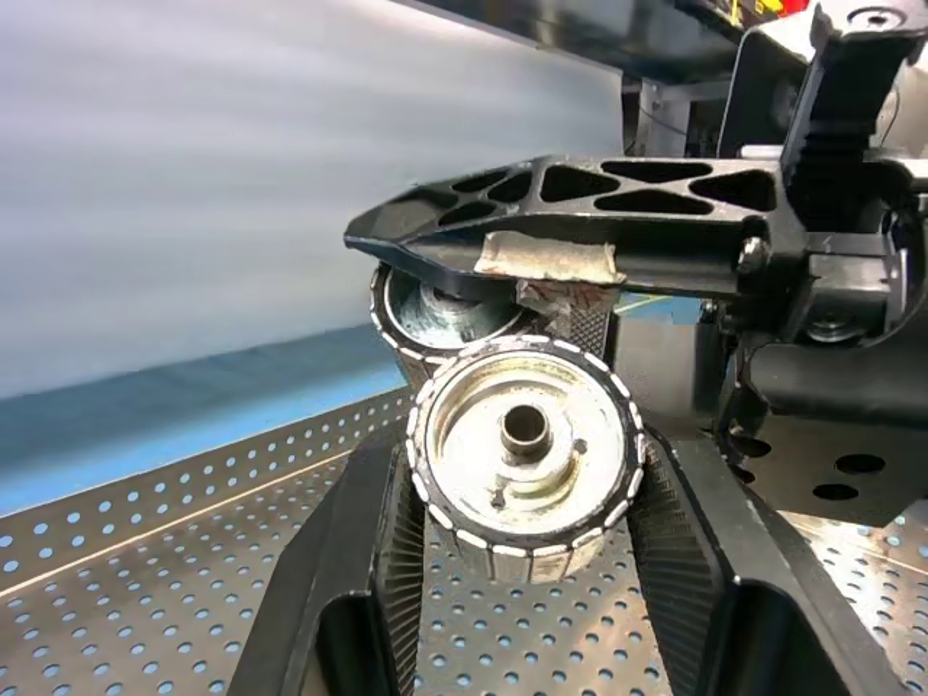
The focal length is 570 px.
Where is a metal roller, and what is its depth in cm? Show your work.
Location: (527, 434)
Opposite edges: (441, 369), (606, 534)
Span in pixels = √((606 - 441)² + (534 - 369)²) = 233 px
Real span ≈ 3.4 cm
Depth = focal length · real span / span in pixels = 570 · 3.4 / 233 = 8.3 cm
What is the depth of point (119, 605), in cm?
32.5
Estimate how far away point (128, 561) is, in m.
0.354
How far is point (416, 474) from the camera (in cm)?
8.3
